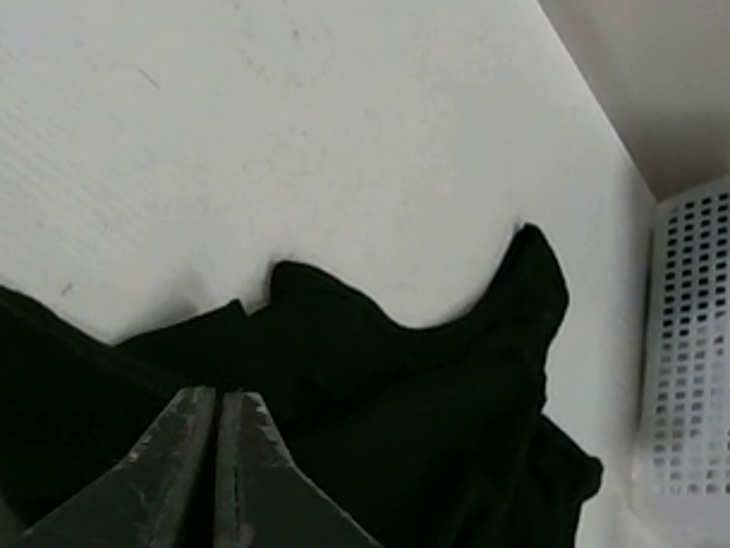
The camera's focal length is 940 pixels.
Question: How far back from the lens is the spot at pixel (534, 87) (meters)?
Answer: 0.635 m

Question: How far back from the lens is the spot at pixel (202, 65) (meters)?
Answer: 0.354 m

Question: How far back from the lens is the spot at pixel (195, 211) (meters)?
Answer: 0.343 m

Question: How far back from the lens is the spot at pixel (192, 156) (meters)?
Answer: 0.345 m

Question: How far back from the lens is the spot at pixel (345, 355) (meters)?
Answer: 0.404 m

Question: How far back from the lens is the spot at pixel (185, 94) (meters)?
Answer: 0.344 m

